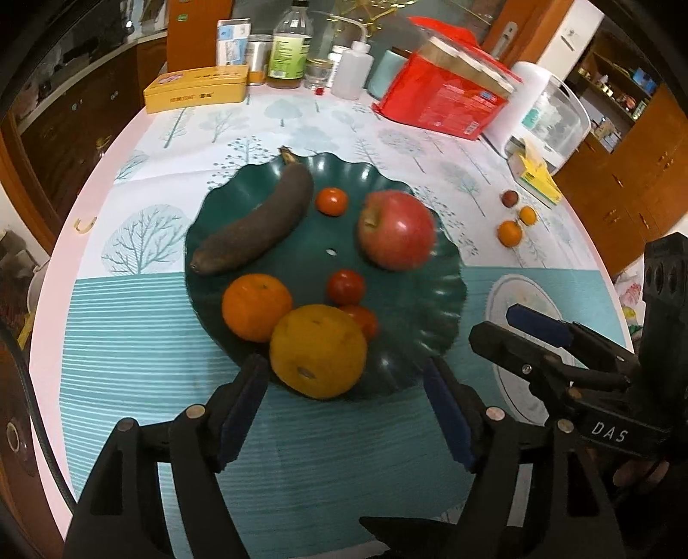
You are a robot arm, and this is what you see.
What gripper opening do I need for the larger yellow-orange citrus located at (318,351)? In m, please. 0.053
Quick one: the dark green scalloped plate located at (430,310) or the larger yellow-orange citrus located at (318,351), which is farther out from the camera? dark green scalloped plate
Camera-to-red package located at (447,102) range? In m, please. 0.373
Check which of the yellow tin located at (196,87) and the blackened banana located at (257,224) is farther from the camera. yellow tin
Looking at the red apple located at (397,229), how wide is it? In m, please. 0.065
what's the real distance the larger yellow-orange citrus located at (318,351) to the yellow tin located at (196,87)
In m, please. 0.447
